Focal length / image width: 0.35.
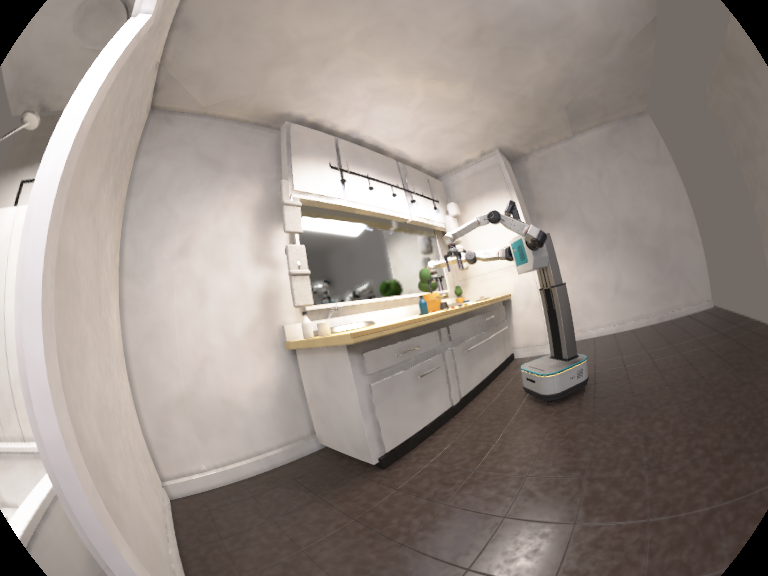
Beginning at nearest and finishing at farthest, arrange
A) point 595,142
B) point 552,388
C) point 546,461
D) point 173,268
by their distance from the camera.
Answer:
point 546,461, point 173,268, point 552,388, point 595,142

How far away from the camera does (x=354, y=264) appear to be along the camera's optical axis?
245.9cm

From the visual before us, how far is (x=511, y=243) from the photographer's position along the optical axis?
2.022 m

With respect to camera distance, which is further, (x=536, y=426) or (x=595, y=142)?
(x=595, y=142)

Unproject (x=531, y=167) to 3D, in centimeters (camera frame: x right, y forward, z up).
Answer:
(224.5, 335.4, 183.4)

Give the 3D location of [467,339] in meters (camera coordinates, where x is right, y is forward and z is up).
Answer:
(0.790, 2.414, -0.487)

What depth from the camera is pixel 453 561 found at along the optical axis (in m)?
0.560

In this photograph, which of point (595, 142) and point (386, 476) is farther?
point (595, 142)

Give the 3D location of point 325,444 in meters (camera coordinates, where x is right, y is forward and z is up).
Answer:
(-0.433, 1.713, -1.158)

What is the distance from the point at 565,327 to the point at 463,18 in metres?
2.515

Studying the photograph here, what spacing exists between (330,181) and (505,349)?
274.6 centimetres

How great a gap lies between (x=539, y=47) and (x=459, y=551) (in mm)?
3371

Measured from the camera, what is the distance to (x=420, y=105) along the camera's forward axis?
223.3cm

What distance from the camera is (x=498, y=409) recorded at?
1.850 meters

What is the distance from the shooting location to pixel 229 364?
60.11 inches

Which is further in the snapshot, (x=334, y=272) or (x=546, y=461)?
(x=334, y=272)

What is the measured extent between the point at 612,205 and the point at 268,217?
4.136 metres

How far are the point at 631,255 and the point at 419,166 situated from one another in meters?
3.246

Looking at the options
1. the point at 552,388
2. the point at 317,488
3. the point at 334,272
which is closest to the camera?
the point at 317,488

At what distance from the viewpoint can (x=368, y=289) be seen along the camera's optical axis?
2.516 m

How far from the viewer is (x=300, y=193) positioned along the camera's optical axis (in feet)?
6.425

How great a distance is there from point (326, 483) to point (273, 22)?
2940 millimetres

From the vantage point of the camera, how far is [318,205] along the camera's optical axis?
2152 millimetres
